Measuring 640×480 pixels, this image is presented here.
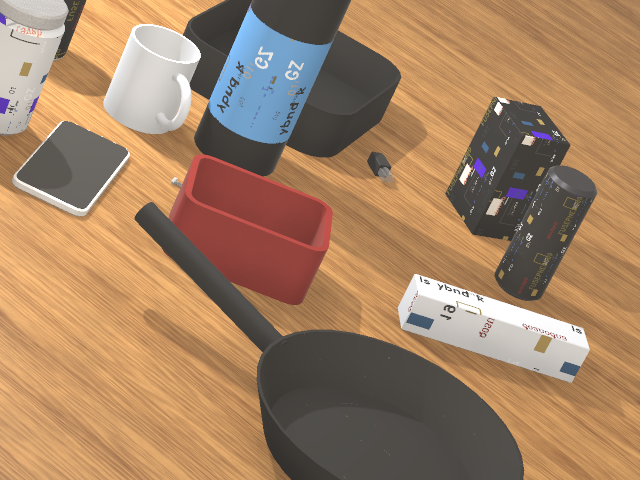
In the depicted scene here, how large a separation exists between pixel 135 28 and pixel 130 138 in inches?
4.32

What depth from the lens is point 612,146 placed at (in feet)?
8.543

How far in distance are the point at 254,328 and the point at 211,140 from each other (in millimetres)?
367

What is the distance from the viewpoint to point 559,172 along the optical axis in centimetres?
212.6

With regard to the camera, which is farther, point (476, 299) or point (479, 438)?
point (476, 299)

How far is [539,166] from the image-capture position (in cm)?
222.6

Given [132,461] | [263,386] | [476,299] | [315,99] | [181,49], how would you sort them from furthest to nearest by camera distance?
1. [315,99]
2. [181,49]
3. [476,299]
4. [263,386]
5. [132,461]

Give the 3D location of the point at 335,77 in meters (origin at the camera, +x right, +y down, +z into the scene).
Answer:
(0.017, -0.182, 2.441)

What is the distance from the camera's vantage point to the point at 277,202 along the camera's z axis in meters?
2.037

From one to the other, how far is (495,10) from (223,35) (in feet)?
1.782

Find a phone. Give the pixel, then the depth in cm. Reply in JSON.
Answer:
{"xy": [71, 168], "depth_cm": 201.2}

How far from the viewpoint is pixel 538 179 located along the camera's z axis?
2.236m

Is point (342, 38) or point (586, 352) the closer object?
point (586, 352)

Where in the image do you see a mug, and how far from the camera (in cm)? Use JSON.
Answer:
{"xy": [153, 80], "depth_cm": 212.0}

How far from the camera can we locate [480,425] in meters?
1.868

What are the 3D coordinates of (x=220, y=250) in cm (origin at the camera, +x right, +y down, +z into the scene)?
(-8.9, 0.9, 195.6)

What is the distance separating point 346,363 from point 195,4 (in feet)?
2.331

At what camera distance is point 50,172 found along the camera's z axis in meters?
1.990

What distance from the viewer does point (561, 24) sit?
2.892 metres
